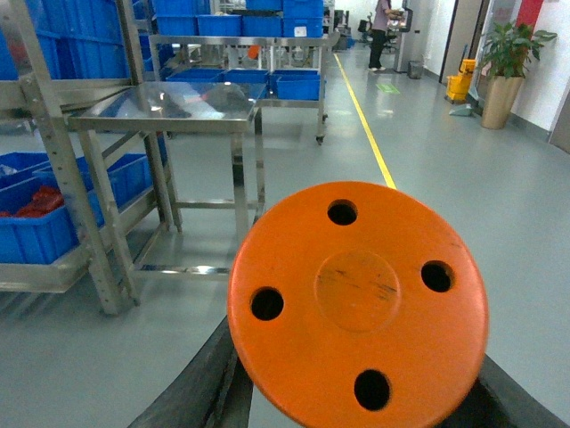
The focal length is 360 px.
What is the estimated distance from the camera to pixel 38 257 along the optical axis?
1127mm

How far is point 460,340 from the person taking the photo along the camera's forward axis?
0.064m

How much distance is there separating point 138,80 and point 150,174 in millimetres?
535

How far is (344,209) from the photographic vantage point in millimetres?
71

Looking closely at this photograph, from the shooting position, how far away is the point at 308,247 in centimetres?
6.7

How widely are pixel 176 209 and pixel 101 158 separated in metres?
0.740

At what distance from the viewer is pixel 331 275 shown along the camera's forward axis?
0.066 meters

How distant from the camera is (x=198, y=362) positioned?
7.2 centimetres

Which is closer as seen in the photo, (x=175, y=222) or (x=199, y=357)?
(x=199, y=357)

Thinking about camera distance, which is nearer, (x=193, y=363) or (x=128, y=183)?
(x=193, y=363)

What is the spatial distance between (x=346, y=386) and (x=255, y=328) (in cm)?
1.9

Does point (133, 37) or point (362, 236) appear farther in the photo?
point (133, 37)

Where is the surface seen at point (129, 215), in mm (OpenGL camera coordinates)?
(-723, 31, -1601)

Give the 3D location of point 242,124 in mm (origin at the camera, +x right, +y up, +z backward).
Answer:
(-143, 288, -1054)

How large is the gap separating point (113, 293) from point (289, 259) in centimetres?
148.3

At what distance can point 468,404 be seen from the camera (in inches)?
2.76

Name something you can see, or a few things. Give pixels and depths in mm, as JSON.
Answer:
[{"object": "round disc", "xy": [357, 298], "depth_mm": 65}]

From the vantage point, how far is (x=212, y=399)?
0.067 metres
